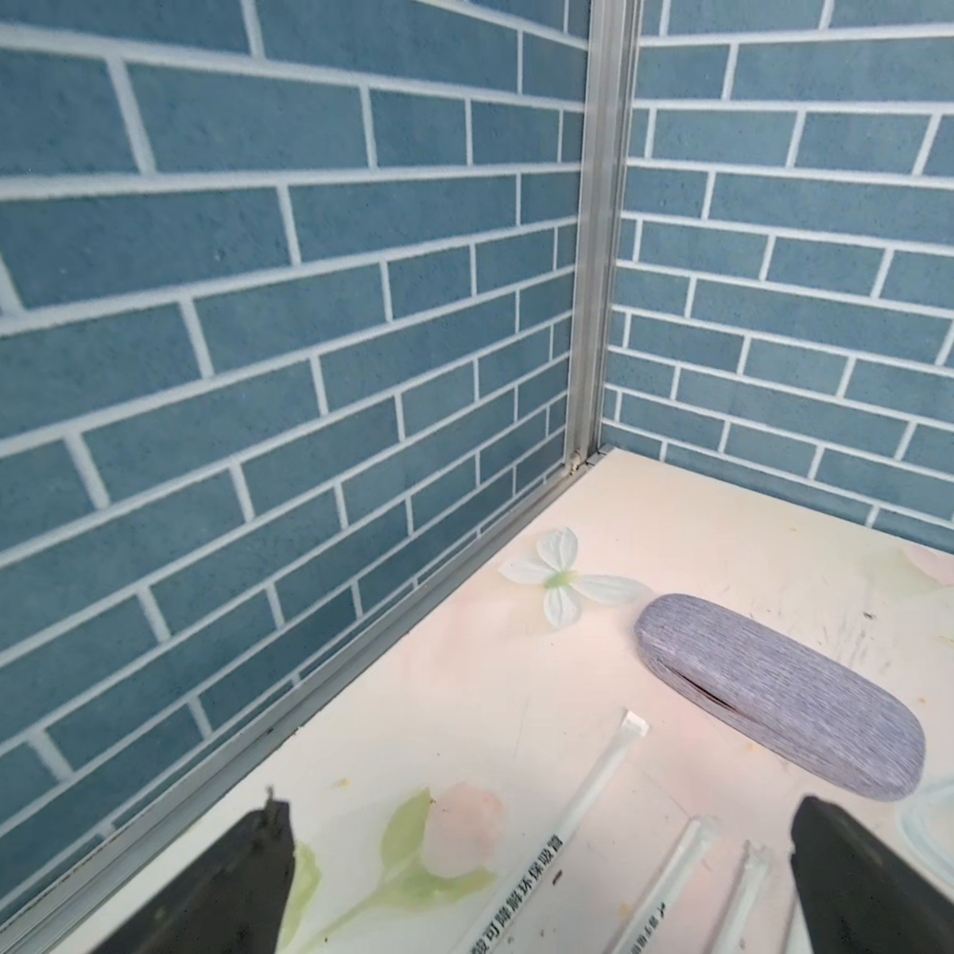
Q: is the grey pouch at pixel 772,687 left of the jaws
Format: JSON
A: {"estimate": false}
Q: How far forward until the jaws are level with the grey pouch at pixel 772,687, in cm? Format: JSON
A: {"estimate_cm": 16.0}
